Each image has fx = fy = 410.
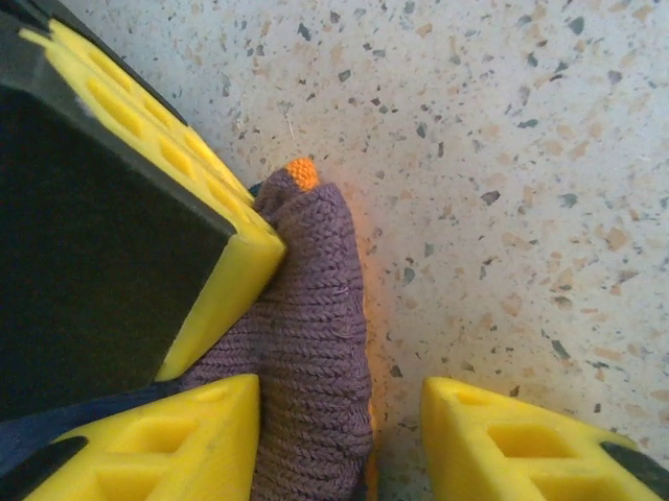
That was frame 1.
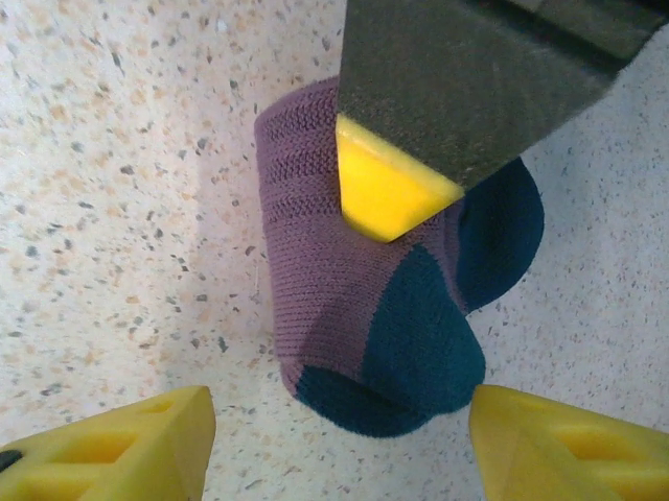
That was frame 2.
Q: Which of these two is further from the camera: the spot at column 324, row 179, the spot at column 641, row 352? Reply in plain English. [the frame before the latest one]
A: The spot at column 324, row 179.
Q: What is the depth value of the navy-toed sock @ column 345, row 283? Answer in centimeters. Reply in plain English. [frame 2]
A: Roughly 11.2 centimetres.
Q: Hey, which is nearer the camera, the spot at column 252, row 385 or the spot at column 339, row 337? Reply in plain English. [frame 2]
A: The spot at column 339, row 337 is the nearer one.
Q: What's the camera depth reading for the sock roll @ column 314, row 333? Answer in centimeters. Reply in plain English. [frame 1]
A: Depth: 8.7 centimetres.
